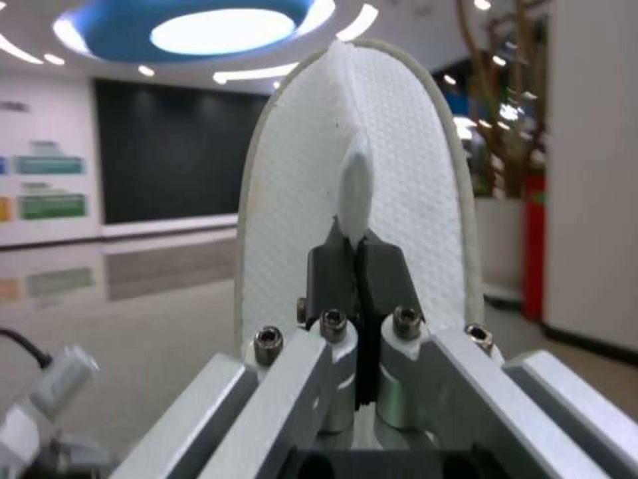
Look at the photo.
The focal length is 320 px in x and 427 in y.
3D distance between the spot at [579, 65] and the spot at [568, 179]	1 ft
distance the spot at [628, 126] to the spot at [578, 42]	1 ft
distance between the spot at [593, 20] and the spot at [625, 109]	1 ft
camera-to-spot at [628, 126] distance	4 ft
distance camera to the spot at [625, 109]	4 ft
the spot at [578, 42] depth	4 ft
